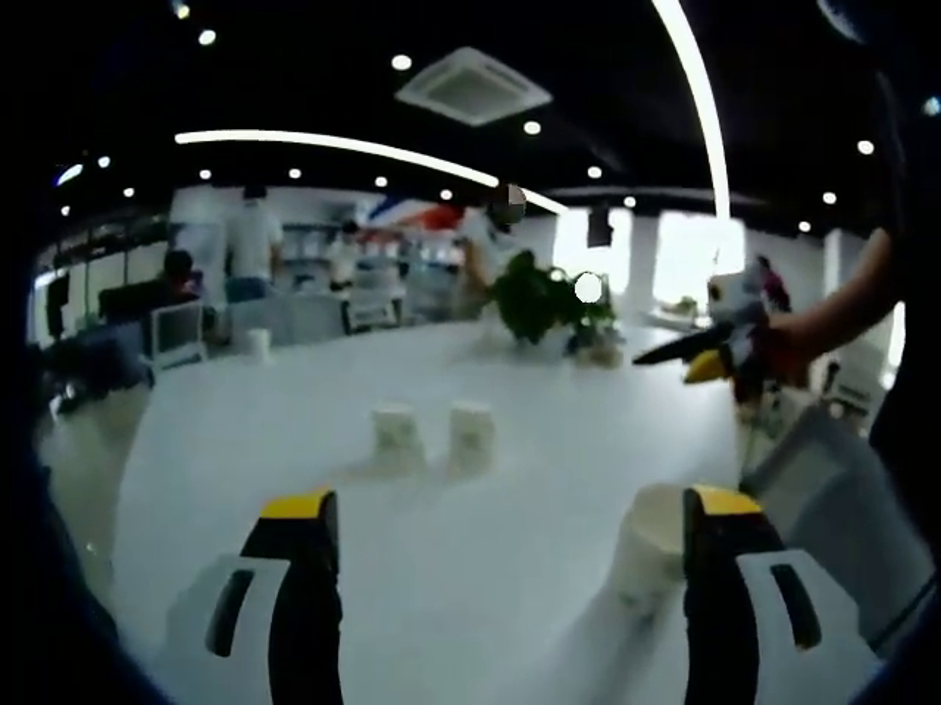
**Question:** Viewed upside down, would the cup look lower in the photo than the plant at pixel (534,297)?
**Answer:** no

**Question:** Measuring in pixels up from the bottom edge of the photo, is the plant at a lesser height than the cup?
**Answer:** no

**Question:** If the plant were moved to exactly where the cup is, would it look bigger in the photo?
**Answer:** yes

